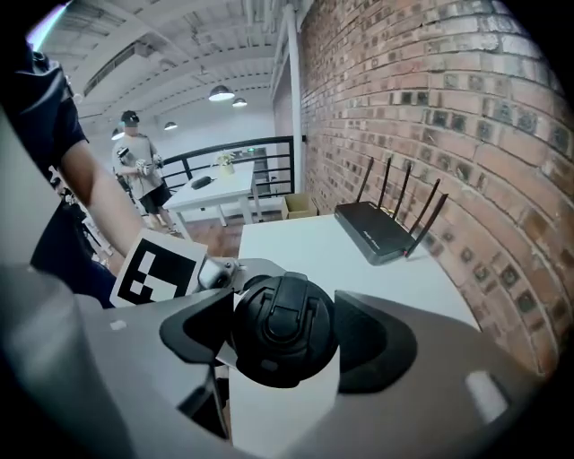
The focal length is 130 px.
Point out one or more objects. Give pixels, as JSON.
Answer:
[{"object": "person", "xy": [139, 171]}]

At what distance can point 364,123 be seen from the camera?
0.508 meters

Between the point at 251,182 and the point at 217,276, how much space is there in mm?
787

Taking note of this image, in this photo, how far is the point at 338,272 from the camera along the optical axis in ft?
1.035

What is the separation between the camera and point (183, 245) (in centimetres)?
10.2

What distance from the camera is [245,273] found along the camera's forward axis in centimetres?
14.4

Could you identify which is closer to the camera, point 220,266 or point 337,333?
point 337,333

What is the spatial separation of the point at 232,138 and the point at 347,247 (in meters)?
5.040

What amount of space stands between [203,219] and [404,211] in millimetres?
2237

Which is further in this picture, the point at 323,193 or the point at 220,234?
the point at 220,234

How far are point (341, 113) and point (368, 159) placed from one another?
38.8 cm

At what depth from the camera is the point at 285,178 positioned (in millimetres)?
1802

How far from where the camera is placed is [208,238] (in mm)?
1527

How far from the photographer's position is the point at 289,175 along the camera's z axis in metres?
1.728

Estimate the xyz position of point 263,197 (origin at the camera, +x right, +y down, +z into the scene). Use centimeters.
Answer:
(-33.8, -40.9, 197.2)

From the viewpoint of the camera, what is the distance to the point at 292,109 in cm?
106.8

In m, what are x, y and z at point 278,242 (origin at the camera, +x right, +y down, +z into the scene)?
(-0.023, 0.053, 0.407)

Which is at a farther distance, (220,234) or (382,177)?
(220,234)
